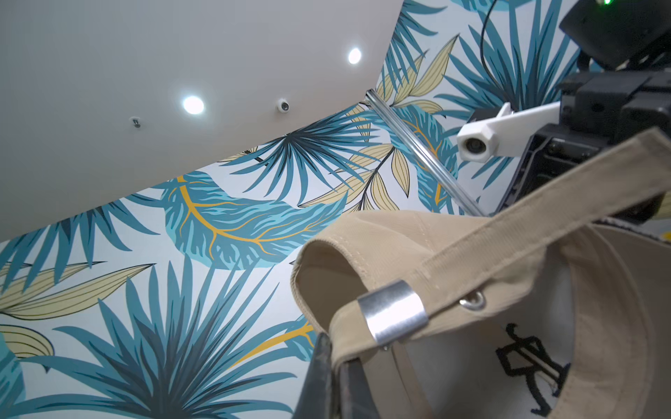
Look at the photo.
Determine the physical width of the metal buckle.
The metal buckle: about 0.8 in.
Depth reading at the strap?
Approximately 3.1 in.
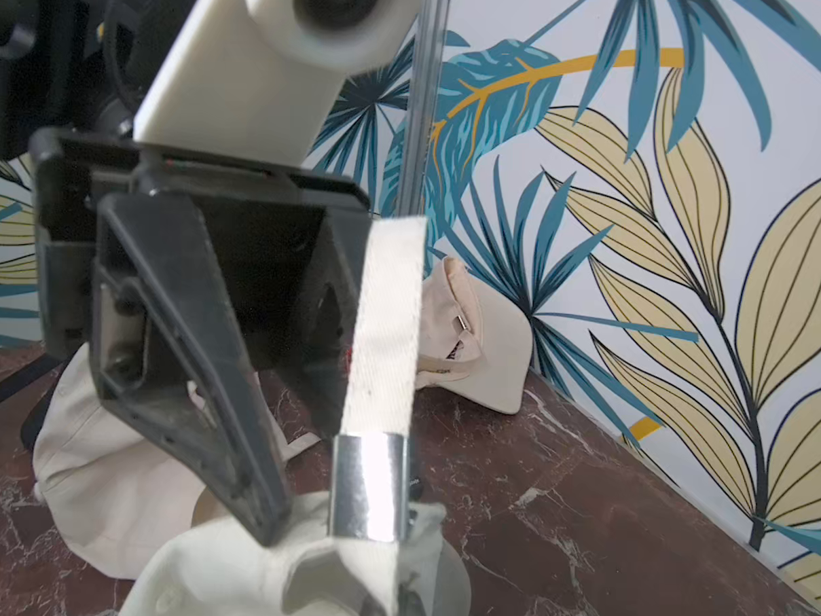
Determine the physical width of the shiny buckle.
The shiny buckle: about 0.6 in.
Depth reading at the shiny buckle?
Approximately 3.7 in.
